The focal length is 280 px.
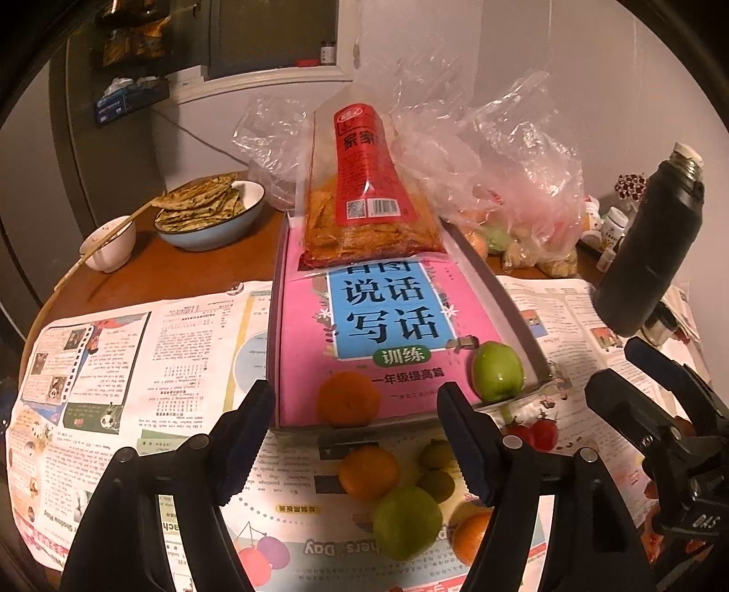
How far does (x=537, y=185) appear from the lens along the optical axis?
261mm

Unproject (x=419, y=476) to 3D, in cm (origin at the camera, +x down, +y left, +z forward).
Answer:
(12.0, -4.4, 17.6)

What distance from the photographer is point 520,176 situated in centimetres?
26.8

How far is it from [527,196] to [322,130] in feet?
0.922

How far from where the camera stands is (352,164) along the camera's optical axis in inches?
11.72

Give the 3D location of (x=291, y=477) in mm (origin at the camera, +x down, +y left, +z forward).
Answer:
(117, 48, 170)

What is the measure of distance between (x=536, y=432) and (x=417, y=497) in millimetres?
116

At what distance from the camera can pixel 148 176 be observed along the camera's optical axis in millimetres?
852

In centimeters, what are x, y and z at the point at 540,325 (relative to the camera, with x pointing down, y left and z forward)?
(1.6, -21.3, 28.1)

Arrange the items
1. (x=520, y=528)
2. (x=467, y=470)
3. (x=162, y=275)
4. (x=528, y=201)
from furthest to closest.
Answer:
(x=162, y=275)
(x=528, y=201)
(x=467, y=470)
(x=520, y=528)

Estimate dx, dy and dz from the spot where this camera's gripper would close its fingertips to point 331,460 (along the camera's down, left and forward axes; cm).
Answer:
(7.4, 2.0, 5.3)

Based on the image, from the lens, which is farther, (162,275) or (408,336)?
(162,275)

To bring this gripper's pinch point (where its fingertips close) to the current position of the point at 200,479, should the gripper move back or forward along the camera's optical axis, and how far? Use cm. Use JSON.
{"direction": "back", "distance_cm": 7.5}

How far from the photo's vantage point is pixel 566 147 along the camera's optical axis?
24.9 cm

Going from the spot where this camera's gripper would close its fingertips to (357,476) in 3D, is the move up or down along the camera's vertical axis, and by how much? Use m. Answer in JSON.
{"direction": "down", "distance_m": 0.068}

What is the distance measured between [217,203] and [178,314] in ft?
0.586

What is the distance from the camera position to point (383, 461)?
0.159 metres

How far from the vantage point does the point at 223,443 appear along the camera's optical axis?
0.072m

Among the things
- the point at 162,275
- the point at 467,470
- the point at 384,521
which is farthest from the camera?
the point at 162,275

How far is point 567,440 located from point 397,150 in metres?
0.363

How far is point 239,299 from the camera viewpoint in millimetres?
293

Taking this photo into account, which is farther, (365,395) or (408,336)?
(408,336)

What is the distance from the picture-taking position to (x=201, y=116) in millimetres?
856

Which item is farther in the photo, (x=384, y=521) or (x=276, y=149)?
(x=276, y=149)

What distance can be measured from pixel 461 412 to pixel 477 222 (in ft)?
0.999

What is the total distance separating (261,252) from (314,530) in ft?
1.079

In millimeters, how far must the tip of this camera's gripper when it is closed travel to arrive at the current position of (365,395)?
48
